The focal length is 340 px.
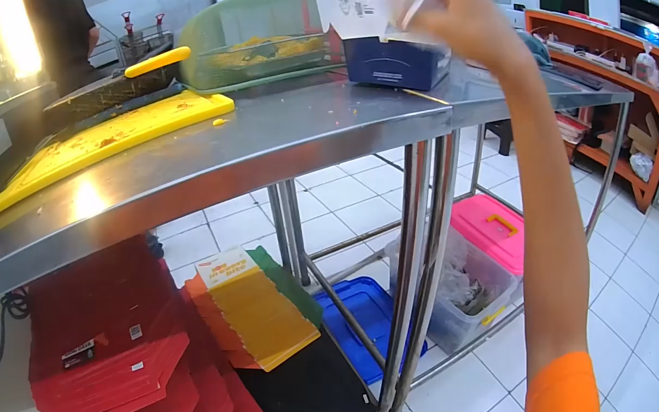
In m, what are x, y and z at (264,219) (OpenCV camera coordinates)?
(-0.354, 0.071, 1.802)

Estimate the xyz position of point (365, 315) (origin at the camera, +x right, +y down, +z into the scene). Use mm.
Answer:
(139, 401, 1196)

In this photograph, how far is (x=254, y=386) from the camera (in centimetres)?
78.3

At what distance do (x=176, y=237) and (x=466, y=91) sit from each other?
1.618 metres

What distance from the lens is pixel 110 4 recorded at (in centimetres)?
177.0

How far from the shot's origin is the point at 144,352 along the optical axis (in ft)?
1.241

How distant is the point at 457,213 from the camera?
3.972 feet

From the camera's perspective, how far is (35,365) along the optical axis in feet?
1.079

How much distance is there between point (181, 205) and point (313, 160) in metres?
0.113

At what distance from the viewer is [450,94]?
1.357 ft

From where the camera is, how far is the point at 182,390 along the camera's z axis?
44.4 cm

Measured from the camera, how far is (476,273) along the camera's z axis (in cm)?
109.2

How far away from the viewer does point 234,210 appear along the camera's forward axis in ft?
5.987

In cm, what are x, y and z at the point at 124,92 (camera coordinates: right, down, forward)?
(-34.1, -20.9, 47.5)
